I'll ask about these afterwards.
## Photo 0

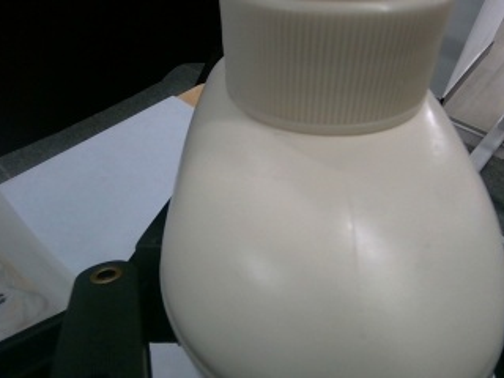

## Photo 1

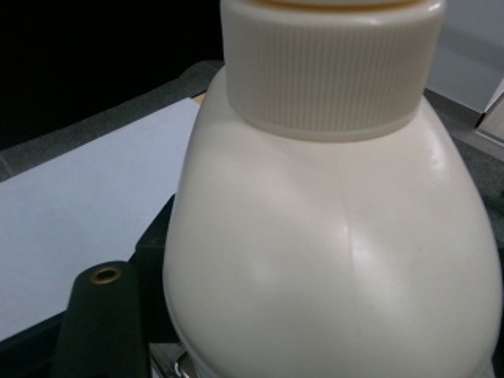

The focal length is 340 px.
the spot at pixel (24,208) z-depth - 1 foot
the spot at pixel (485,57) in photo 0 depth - 6 feet
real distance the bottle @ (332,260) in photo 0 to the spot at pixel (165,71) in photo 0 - 6 feet
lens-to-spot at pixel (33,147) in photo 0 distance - 5 feet
